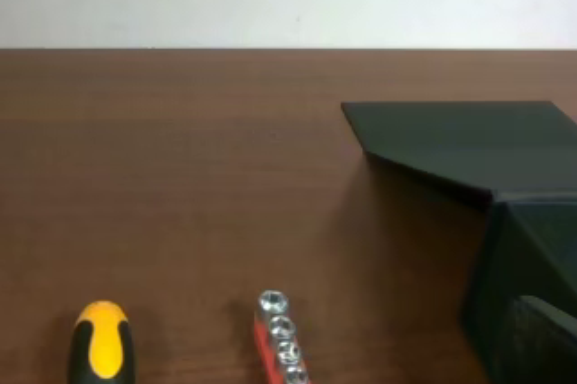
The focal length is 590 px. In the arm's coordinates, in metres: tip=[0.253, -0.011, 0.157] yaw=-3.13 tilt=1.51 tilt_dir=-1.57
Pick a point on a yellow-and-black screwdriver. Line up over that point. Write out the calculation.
Yellow-and-black screwdriver: pixel (103, 345)
Going straight down, the gripper lands: below the picture
Error right in the picture: about -0.050 m
Error up in the picture: about 0.114 m
Picture right, in the arm's axes = (cos(yaw), sin(yaw)) = (cos(-3.13), sin(-3.13)) = (-1.000, -0.012)
Picture up, in the arm's axes = (-sin(yaw), cos(yaw)) = (0.012, -1.000)
Move = error right * picture right + error up * picture up = -0.050 * (-1.000, -0.012) + 0.114 * (0.012, -1.000) = (0.051, -0.113) m
New position = tip + move = (0.253, -0.011) + (0.051, -0.113) = (0.304, -0.124) m
Distance to move = sqrt(0.051^2 + (-0.113)^2) = 0.124 m
Lined up already (within 0.02 m)? 0.124 >= 0.02, so no
